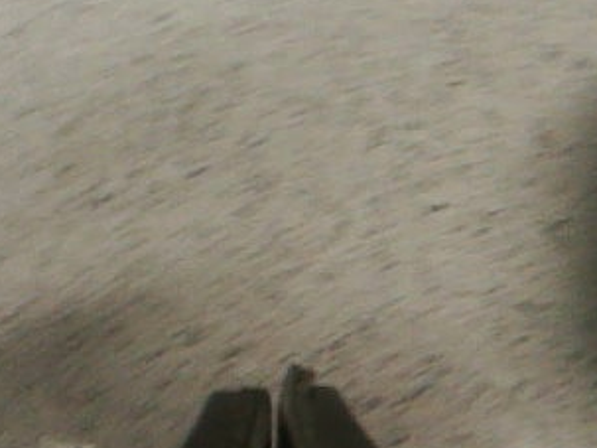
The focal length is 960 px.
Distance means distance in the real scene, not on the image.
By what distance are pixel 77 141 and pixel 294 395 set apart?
0.478 feet

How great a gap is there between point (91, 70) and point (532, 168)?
120mm

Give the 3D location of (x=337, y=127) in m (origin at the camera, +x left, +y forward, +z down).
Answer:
(-0.010, 0.256, -0.026)

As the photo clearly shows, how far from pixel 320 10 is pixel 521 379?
11.1 centimetres

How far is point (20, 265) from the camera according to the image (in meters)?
0.236

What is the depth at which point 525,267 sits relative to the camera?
0.256 meters

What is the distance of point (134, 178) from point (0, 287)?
42 millimetres

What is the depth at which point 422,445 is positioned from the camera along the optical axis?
24.2 cm

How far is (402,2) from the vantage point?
0.266 metres

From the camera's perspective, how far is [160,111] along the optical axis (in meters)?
0.250

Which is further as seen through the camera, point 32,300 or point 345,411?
point 32,300

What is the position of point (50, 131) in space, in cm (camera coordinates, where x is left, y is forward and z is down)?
(6.3, 24.4, -2.4)

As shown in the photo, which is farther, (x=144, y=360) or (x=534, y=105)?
(x=534, y=105)

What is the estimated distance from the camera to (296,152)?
0.829 ft

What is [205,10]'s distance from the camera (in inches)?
10.11

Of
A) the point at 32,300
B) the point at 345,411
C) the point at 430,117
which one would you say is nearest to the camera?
the point at 345,411

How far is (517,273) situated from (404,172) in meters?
0.039

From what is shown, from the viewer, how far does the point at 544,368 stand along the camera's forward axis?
25.1 centimetres

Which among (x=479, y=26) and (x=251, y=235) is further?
(x=479, y=26)

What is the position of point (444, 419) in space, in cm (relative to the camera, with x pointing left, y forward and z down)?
(-3.7, 24.4, 4.9)

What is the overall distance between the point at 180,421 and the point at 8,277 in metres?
0.055

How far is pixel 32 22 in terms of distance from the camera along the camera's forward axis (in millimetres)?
249

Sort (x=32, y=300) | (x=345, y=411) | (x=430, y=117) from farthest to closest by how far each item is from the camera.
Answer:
(x=430, y=117)
(x=32, y=300)
(x=345, y=411)
